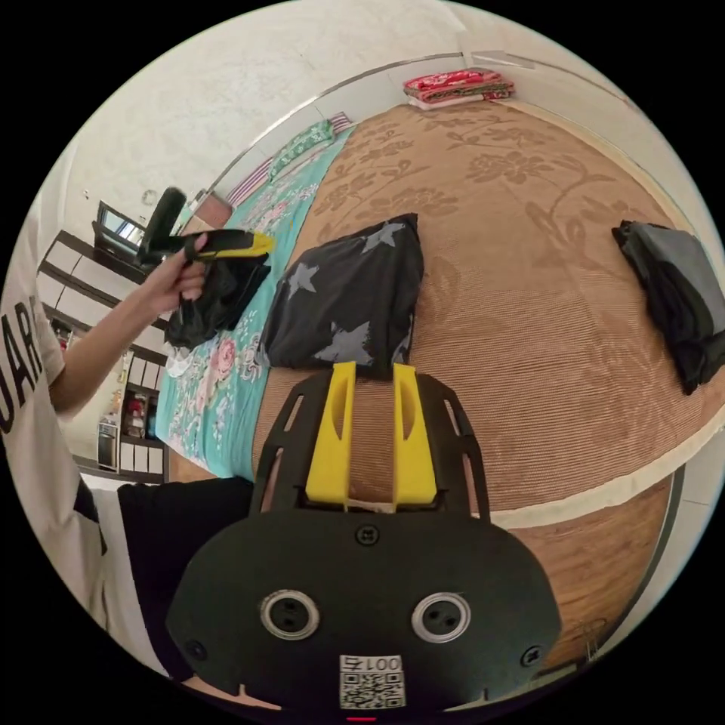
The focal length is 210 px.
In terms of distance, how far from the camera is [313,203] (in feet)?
1.952

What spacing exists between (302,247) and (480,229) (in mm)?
448

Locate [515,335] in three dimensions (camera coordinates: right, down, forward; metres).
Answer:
(0.177, -0.040, 0.213)

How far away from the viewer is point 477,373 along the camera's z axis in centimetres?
22.4

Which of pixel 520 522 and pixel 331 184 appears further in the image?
pixel 331 184

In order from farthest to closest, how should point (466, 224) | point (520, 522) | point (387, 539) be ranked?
point (466, 224), point (520, 522), point (387, 539)

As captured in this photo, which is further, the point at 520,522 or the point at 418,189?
the point at 418,189

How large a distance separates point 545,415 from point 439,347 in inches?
5.86

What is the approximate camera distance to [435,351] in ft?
0.842

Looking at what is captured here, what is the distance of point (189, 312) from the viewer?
26.98 inches

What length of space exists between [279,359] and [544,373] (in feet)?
1.251

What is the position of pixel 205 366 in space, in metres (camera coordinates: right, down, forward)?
(-0.553, -0.010, 0.603)

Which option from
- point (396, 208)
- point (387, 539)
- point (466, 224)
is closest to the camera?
point (387, 539)

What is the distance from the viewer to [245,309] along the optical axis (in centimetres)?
55.7

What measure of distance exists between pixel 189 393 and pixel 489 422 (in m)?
0.908

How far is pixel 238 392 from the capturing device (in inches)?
17.08

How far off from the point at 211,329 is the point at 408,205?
0.655 meters

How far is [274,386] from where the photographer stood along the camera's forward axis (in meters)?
0.374

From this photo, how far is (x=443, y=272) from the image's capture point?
28.4 centimetres

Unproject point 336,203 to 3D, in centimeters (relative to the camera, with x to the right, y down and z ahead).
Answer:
(-9.0, -49.5, 51.8)

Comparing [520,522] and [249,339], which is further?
[249,339]

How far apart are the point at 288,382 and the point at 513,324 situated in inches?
13.88

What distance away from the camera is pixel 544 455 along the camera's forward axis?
16.1cm
